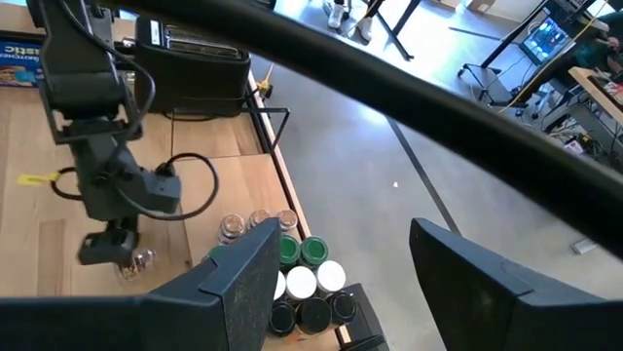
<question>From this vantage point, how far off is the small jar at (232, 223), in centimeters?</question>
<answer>about 50.3 centimeters</answer>
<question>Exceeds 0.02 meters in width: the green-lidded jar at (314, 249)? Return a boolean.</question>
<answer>true</answer>
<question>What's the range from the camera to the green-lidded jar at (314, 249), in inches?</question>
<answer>about 18.9 inches</answer>
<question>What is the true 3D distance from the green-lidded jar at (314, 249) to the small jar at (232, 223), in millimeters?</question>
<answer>about 139 millimeters</answer>
